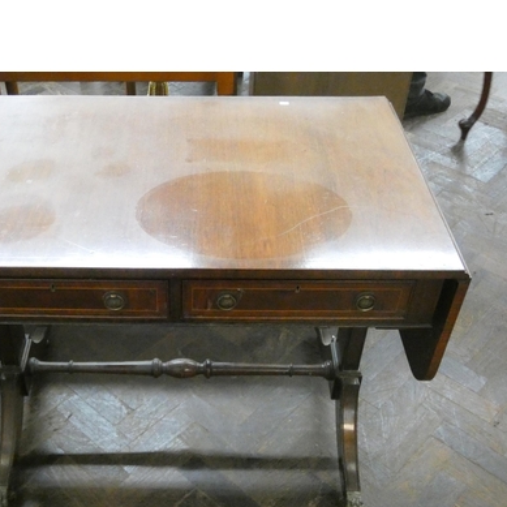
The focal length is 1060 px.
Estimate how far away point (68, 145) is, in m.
1.91
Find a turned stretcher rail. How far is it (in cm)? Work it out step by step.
Pixel: (181, 368)
Endpoints: (28, 365), (333, 370)
Size in the image = √((333 − 28)² + (370 − 365)²) = 305 px
Physical size ≈ 63.2 cm
Depth = focal length × physical size ÷ size in the image = 1060 × 63.2 ÷ 305 = 219.6 cm
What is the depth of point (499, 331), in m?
2.55
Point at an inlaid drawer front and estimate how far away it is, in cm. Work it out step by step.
Pixel: (296, 299)
Endpoints: (184, 299), (408, 301)
Size in the image = √((408 − 184)² + (301 − 299)²) = 224 px
Physical size ≈ 36.3 cm
Depth = focal length × physical size ÷ size in the image = 1060 × 36.3 ÷ 224 = 171.8 cm
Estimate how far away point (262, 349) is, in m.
2.51
